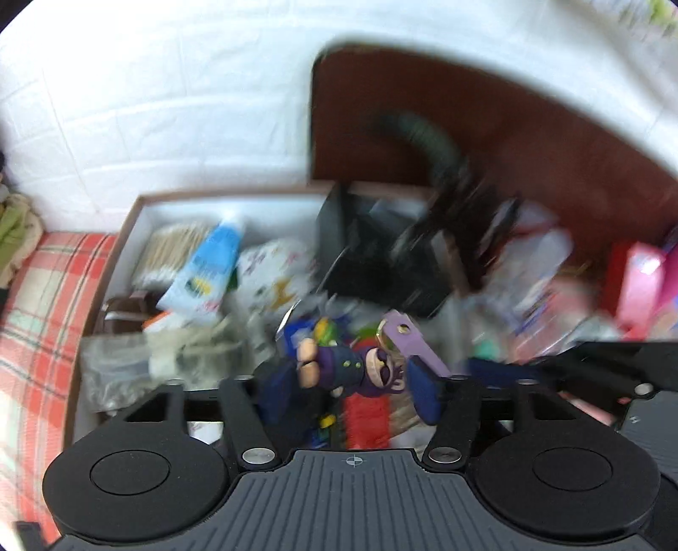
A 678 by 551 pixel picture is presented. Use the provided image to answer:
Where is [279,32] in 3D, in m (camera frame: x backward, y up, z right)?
(-0.189, 0.204, -0.058)

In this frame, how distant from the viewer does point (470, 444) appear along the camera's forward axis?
6.3 cm

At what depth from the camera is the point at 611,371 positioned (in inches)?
4.13

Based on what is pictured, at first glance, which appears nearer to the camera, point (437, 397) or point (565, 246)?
point (437, 397)

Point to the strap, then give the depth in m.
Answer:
(409,341), 0.163 m

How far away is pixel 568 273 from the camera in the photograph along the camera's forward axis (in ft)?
1.29

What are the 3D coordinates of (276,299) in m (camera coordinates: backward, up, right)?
(-0.237, -0.010, -0.057)

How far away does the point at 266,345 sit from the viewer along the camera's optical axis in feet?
0.70

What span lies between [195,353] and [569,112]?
0.37 metres

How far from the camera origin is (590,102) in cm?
20.5

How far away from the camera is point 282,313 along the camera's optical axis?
233mm

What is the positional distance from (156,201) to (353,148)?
8.04 inches

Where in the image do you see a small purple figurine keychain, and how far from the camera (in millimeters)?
[343,368], 135 millimeters

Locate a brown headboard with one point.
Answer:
[529,140]

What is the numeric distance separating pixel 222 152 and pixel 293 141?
0.08 meters

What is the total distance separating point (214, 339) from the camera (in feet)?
0.65

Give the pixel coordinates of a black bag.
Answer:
[381,254]

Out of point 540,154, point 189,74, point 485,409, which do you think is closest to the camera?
point 485,409

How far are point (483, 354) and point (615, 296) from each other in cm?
25.8

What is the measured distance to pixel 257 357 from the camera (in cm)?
20.7

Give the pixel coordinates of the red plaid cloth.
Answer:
(38,296)

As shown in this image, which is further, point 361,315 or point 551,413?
point 361,315

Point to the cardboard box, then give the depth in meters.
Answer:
[129,222], 0.245 meters
